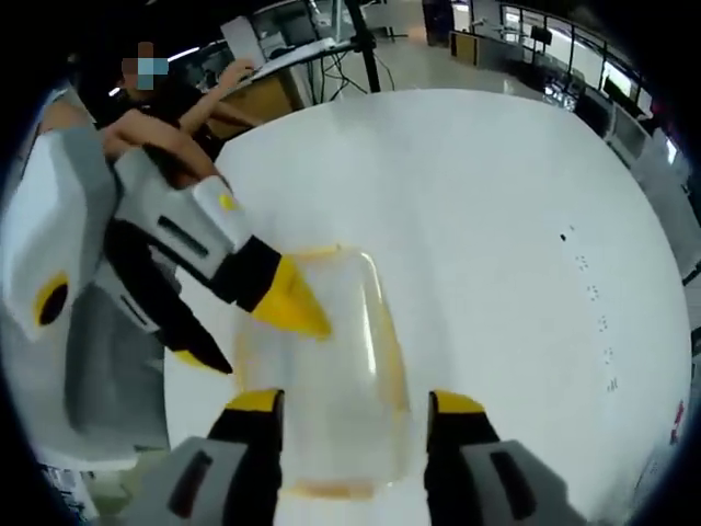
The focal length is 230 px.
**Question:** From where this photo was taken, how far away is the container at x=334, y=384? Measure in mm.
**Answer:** 200 millimetres

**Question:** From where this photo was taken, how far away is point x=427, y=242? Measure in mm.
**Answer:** 242 millimetres

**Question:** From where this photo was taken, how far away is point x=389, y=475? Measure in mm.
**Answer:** 154 millimetres

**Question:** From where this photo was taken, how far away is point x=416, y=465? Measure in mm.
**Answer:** 154 millimetres

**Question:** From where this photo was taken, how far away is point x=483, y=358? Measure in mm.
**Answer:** 182 millimetres

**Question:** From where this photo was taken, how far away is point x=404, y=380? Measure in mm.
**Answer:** 190 millimetres

